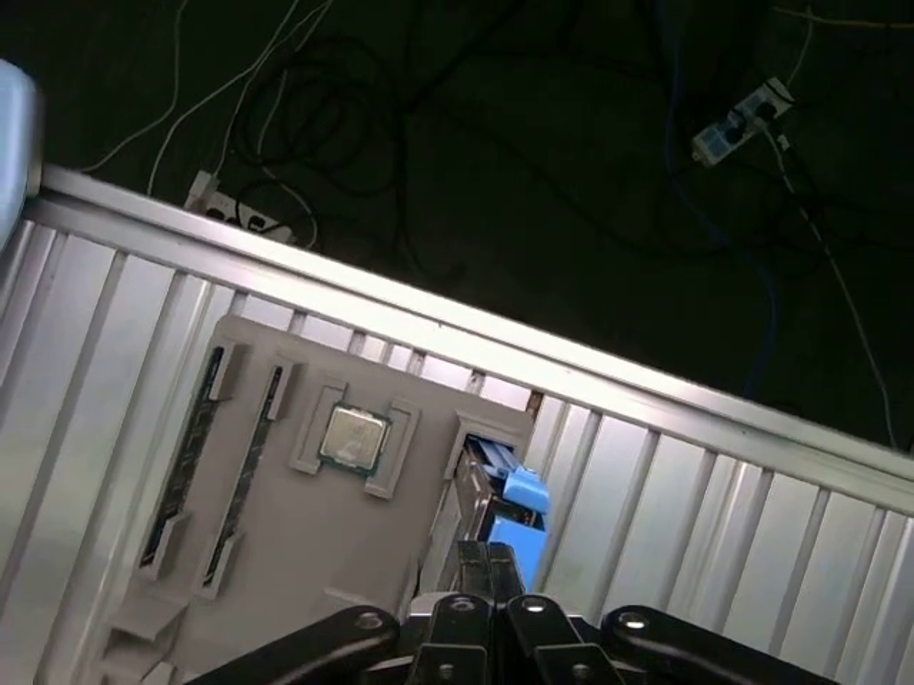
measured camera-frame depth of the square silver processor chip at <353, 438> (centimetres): 34.0
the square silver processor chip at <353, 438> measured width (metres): 0.034
